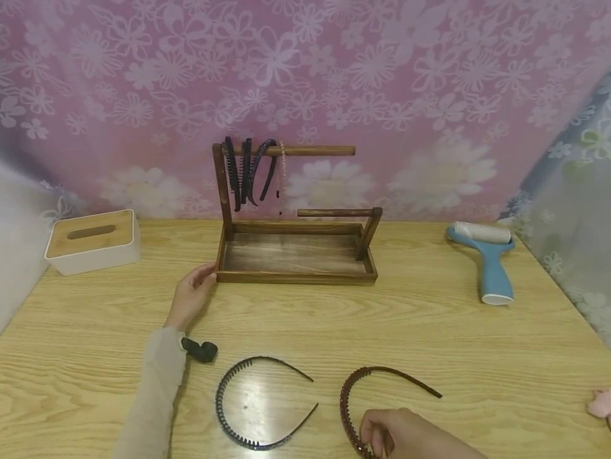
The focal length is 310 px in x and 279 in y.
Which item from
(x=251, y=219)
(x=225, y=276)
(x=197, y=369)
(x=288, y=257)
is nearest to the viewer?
(x=197, y=369)

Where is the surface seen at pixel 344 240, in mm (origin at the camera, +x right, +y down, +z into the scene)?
(81, 26, 673)

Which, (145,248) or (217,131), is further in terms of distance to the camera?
(145,248)

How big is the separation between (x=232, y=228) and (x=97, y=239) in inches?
10.55

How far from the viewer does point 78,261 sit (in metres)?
0.54

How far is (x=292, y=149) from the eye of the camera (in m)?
0.49

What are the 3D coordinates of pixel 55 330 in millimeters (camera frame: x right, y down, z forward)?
(-423, 192, 466)

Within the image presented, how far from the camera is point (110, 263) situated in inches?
22.40

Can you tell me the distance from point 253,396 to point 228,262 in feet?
0.90

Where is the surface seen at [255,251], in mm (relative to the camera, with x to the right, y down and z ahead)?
(-104, 52, 636)

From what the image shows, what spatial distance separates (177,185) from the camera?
0.62 m

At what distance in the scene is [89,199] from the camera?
0.62 m

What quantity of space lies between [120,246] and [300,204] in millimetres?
389

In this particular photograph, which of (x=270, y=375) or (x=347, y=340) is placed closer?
(x=270, y=375)

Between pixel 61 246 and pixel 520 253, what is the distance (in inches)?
36.52

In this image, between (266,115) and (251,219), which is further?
(251,219)

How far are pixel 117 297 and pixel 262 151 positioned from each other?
398 mm

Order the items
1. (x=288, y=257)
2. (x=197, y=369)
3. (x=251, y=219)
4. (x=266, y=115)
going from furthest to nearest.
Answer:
(x=251, y=219), (x=288, y=257), (x=266, y=115), (x=197, y=369)

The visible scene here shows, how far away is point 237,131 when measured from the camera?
0.53 meters

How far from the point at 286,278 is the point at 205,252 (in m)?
0.19

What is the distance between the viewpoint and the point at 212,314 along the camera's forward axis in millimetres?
526

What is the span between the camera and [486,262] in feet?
2.06

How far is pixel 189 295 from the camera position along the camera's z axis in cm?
49.1
